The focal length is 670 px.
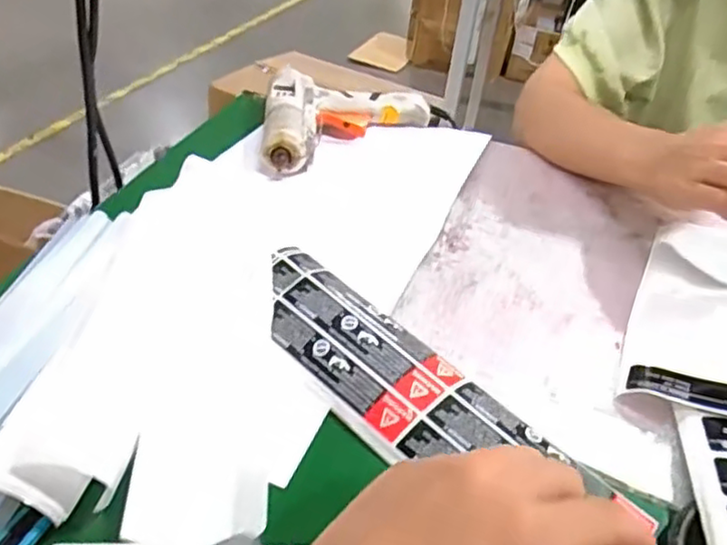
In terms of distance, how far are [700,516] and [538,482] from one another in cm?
15.8

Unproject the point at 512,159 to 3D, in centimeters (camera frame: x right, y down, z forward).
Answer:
(13.8, -10.4, 62.4)

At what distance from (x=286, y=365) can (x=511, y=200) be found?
26.5cm

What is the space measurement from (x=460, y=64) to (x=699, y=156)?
4.656 ft

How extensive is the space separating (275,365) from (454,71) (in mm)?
1553

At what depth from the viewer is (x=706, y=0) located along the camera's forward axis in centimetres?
68.7

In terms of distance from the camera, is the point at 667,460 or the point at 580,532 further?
the point at 667,460

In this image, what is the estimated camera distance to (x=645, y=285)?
48.1 cm

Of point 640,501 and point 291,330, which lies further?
point 291,330

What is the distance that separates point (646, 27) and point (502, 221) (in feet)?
1.010

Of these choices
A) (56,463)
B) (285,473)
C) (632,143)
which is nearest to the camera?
(56,463)

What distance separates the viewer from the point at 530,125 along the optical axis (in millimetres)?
699

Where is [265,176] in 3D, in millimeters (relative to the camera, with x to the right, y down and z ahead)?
(-86, -85, 590)

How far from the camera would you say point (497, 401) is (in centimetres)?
38.5

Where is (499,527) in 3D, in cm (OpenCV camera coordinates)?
(4.2, 7.9, 20.8)

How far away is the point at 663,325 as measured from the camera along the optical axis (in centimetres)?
44.2

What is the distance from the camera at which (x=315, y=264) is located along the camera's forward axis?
17.89 inches

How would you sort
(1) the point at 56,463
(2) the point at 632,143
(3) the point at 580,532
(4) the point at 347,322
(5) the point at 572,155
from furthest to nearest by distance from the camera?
(5) the point at 572,155, (2) the point at 632,143, (4) the point at 347,322, (1) the point at 56,463, (3) the point at 580,532

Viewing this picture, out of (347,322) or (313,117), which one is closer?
(347,322)

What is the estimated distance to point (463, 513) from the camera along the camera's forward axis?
21.2 cm

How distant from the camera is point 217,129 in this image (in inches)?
25.88

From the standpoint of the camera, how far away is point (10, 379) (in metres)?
0.352

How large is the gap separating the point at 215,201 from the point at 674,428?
13.28 inches
